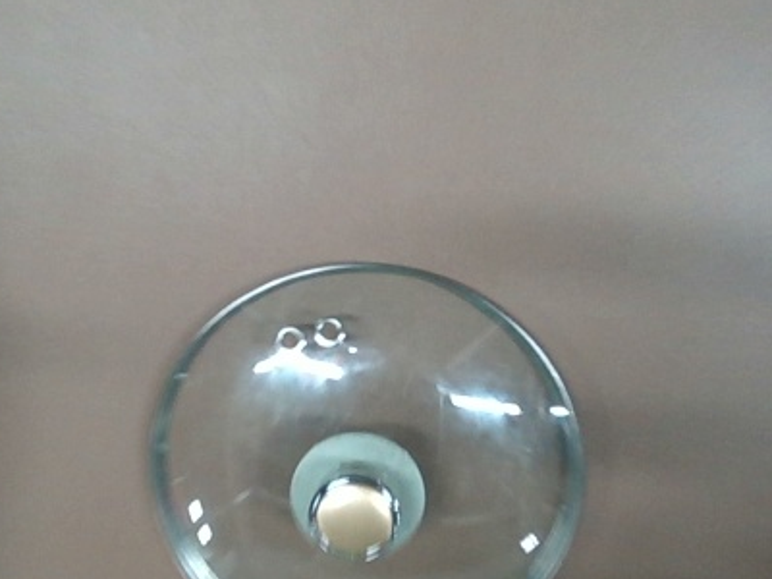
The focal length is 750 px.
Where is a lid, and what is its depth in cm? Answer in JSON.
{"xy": [464, 464], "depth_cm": 42.1}
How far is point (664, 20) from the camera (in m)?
0.357
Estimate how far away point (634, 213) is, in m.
0.380
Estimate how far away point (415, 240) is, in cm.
39.3
